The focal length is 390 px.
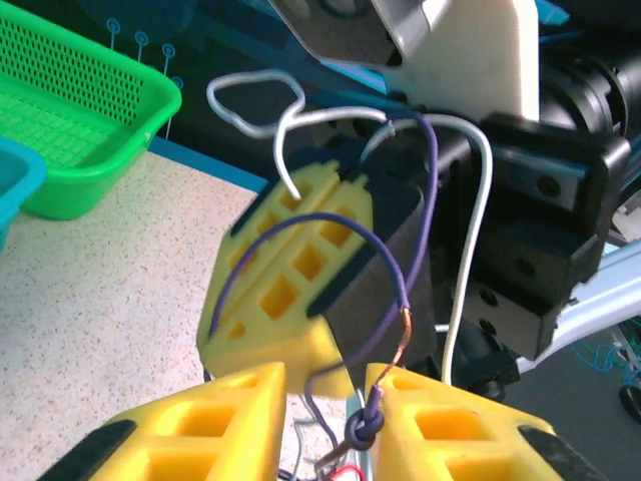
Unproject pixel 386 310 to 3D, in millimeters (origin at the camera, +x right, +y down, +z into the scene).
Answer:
(16, 17, 96)

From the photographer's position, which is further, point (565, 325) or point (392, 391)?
point (565, 325)

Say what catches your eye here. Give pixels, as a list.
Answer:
- knotted purple strand [368,427]

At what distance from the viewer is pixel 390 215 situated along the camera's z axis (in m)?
0.093

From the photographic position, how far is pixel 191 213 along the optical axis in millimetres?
512

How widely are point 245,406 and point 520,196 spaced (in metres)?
0.086

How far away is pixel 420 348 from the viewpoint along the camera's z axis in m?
0.116

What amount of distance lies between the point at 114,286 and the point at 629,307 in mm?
482

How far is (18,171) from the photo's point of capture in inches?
12.96

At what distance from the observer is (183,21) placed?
19.62 inches

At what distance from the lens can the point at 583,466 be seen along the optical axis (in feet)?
0.177

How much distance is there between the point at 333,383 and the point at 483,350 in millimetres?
291

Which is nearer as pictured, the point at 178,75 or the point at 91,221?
the point at 91,221

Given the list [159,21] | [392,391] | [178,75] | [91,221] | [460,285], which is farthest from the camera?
[178,75]

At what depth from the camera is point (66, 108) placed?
0.541m

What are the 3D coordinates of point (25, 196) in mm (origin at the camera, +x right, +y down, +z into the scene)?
(-233, -34, 304)

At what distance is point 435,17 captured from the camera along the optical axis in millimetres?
82

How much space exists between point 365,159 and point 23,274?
399 millimetres
